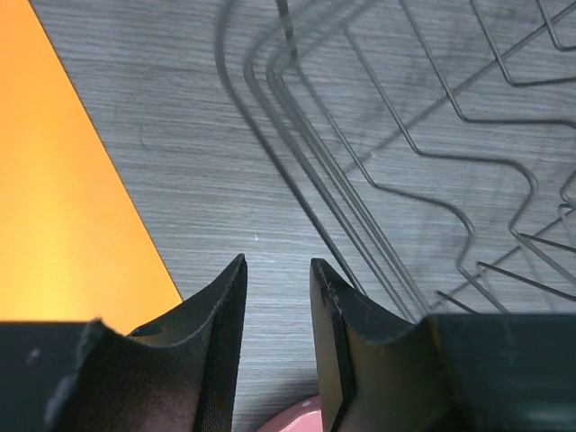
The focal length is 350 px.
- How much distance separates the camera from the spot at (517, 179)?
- About 231 mm.
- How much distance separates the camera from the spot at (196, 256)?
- About 223 mm.
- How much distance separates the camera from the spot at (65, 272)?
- About 213 mm.
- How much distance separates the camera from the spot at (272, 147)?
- About 207 mm.
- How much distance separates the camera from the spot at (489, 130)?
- About 219 mm.
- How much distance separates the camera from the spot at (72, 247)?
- About 210 mm.
